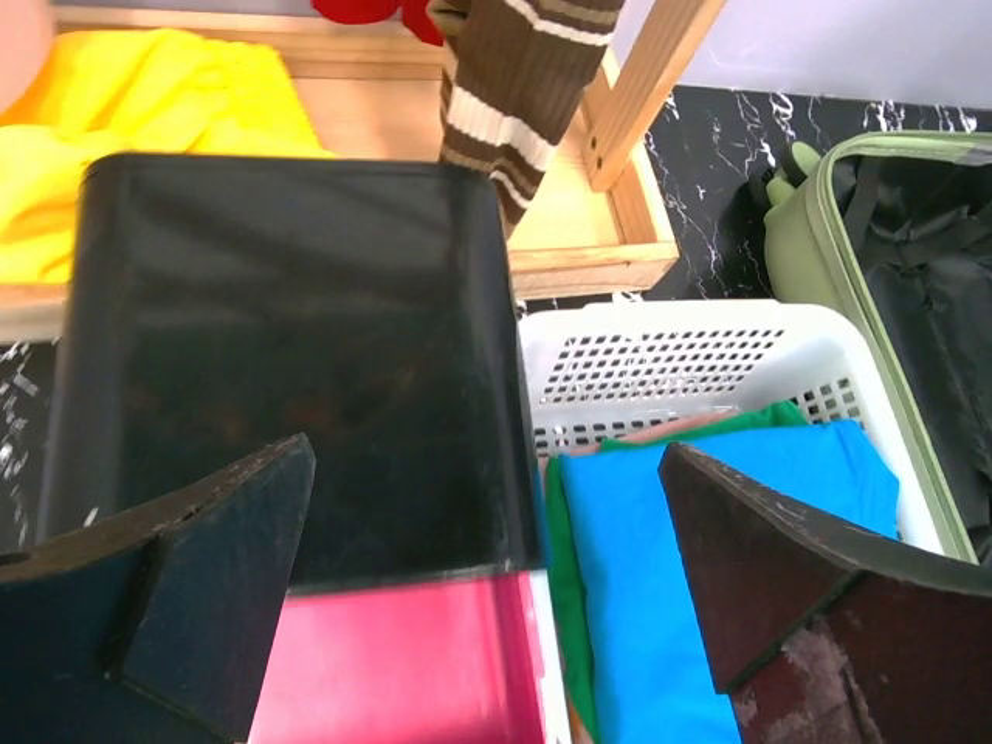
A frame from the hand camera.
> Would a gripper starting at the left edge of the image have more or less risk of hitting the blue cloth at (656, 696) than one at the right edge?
Less
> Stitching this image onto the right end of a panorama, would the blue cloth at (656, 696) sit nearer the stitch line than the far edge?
No
